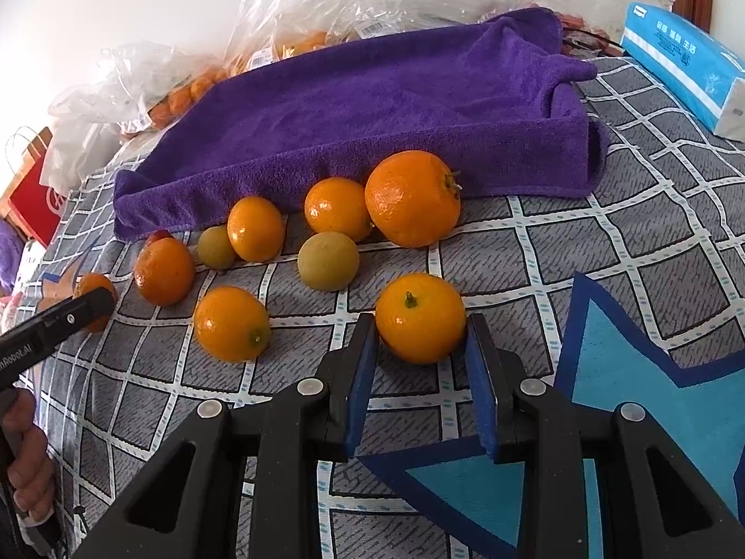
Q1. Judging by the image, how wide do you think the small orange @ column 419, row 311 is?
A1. About 3.0 centimeters.

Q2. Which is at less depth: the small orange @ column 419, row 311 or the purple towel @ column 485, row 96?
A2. The small orange.

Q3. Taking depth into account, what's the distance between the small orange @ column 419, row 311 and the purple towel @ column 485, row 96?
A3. About 19.1 centimeters.

